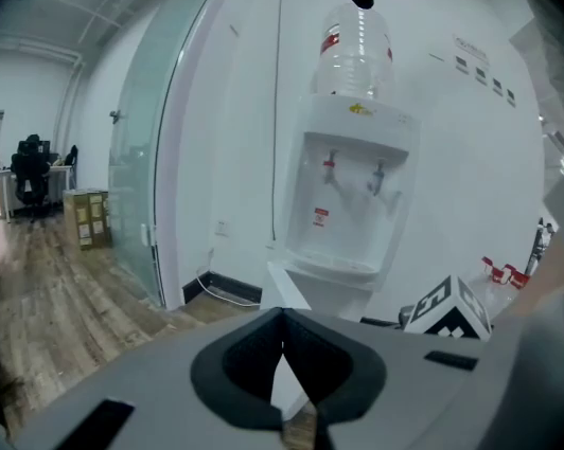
> Not the pixel distance, the real one: how far is point (388,167) from point (400,256)? Give it in centimetres. Digits only.
45.8
> How much farther from the camera is point (276,128) than point (388,167)? Give it in centimetres. Digits only.
28.6
> From the camera, how far is point (400,256)? Give it in centimetres. Digits only.
59.6
> Does point (144,311) appear closer to the camera than point (318,115) in this picture? Answer yes or no.
No.
